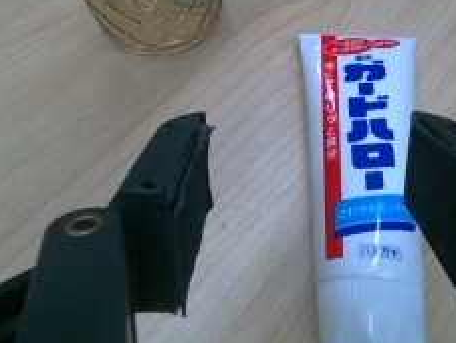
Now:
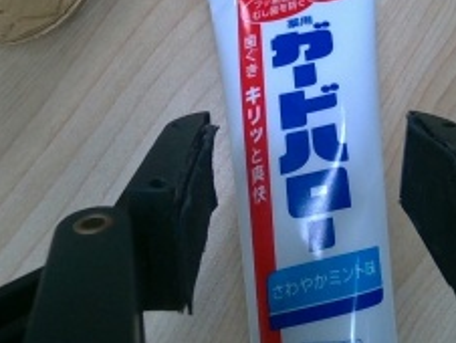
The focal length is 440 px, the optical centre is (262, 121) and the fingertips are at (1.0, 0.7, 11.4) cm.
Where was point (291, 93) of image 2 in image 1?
[356, 97]
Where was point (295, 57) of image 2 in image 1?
[360, 77]
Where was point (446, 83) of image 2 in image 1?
out of view
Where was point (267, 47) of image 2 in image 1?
[341, 70]
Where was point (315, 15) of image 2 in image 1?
[374, 55]
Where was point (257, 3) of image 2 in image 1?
[335, 44]
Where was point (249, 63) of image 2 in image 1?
[328, 77]
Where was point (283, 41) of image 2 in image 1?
[352, 67]
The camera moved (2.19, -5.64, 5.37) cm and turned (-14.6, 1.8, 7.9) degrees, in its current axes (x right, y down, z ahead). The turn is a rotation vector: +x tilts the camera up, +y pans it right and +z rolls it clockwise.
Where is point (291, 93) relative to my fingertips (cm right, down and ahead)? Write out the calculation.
In image 1: (356, 97)
Lens distortion: small
Corrected for the turn = (356, 97) rotated by (14.6, -1.8, -7.9) degrees = (334, -31)
Disparity in y = -31 - 93 = -124 px
Pixels from centre = -31 - 121 = -152 px
Depth = (focal length * move down - pixels from centre * move ahead) / disparity = (440 * (-5.64) - (-152) * 5.37) / (-124) = (-2481.6 - (-816.24)) / (-124) = -1665.36 / (-124) = 13.4 cm
Right of the camera = (x - centre x) * depth / focal length = (291 - 262) * 13.4 / 440 = 0.9 cm
Down from the camera = (y - centre y) * depth / focal length = (93 - 121) * 13.4 / 440 = -0.9 cm
Offset = (right, down, depth) - fingertips = (0.9, -0.9, 13.4) - (1.0, 0.7, 11.4) = (-0.1, -1.6, 2.0) cm
If I closed now, would that point be between the fingertips? no
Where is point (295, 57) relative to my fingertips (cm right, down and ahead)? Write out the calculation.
In image 1: (360, 77)
Lens distortion: small
Corrected for the turn = (360, 77) rotated by (14.6, -1.8, -7.9) degrees = (336, -54)
Disparity in y = -54 - 57 = -111 px
Pixels from centre = -54 - 121 = -175 px
Depth = (focal length * move down - pixels from centre * move ahead) / disparity = (440 * (-5.64) - (-175) * 5.37) / (-111) = (-2481.6 - (-939.75)) / (-111) = -1541.85 / (-111) = 13.9 cm
Right of the camera = (x - centre x) * depth / focal length = (295 - 262) * 13.9 / 440 = 1.0 cm
Down from the camera = (y - centre y) * depth / focal length = (57 - 121) * 13.9 / 440 = -2.0 cm
Offset = (right, down, depth) - fingertips = (1.0, -2.0, 13.9) - (1.0, 0.7, 11.4) = (0.0, -2.7, 2.5) cm
If I closed now, would that point be between the fingertips? no
